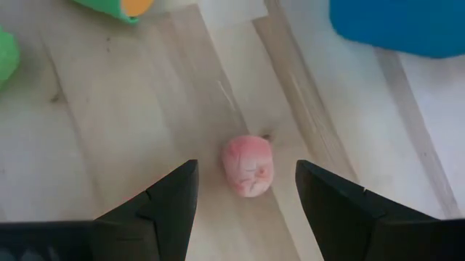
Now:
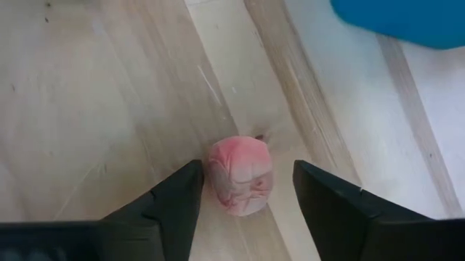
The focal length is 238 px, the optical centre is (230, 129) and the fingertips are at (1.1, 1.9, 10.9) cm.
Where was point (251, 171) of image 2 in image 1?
[256, 162]
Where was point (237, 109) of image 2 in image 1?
[248, 113]
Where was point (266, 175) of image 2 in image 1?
[267, 166]
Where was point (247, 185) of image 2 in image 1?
[252, 172]
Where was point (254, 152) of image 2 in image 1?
[258, 148]
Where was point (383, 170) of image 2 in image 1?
[378, 166]
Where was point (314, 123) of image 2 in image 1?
[313, 125]
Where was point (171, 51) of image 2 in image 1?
[196, 69]
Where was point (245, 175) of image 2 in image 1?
[251, 165]
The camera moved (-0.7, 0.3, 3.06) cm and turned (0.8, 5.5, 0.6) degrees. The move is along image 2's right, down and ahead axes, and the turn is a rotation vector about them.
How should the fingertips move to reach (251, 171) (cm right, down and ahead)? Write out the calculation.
Same point in image 1: (256, 162)
Lens distortion: small
Without the rotation = (256, 162) rotated by (-0.8, -5.5, -0.6) degrees = (233, 165)
Disparity in x = 233 - 251 = -18 px
Pixels from centre = 233 - 230 = 3 px
Depth = (focal length * move right - pixels from centre * move ahead) / disparity = (238 * (-0.7) - 3 * 3.06) / (-18) = (-166.6 - 9.18) / (-18) = -175.78 / (-18) = 9.8 cm
Right of the camera = (x - centre x) * depth / focal length = (251 - 230) * 9.8 / 238 = 0.9 cm
Down from the camera = (y - centre y) * depth / focal length = (171 - 129) * 9.8 / 238 = 1.7 cm
From the fingertips = (right, down, depth) - fingertips = (0.9, 1.7, 9.8) - (1.1, 1.9, 10.9) = (-0.2, -0.2, -1.1) cm
Between the fingers? yes
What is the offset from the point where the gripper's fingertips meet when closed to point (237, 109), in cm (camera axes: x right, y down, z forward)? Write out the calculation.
Same point in image 1: (248, 113)
Lens distortion: small
Without the rotation = (248, 113) rotated by (-0.8, -5.5, -0.6) degrees = (225, 116)
Disparity in x = 225 - 237 = -12 px
Pixels from centre = 225 - 230 = -5 px
Depth = (focal length * move right - pixels from centre * move ahead) / disparity = (238 * (-0.7) - (-5) * 3.06) / (-12) = (-166.6 - (-15.3)) / (-12) = -151.3 / (-12) = 12.6 cm
Right of the camera = (x - centre x) * depth / focal length = (237 - 230) * 12.6 / 238 = 0.4 cm
Down from the camera = (y - centre y) * depth / focal length = (109 - 129) * 12.6 / 238 = -1.1 cm
From the fingertips = (right, down, depth) - fingertips = (0.4, -1.1, 12.6) - (1.1, 1.9, 10.9) = (-0.7, -3.0, 1.7) cm
Between the fingers? no
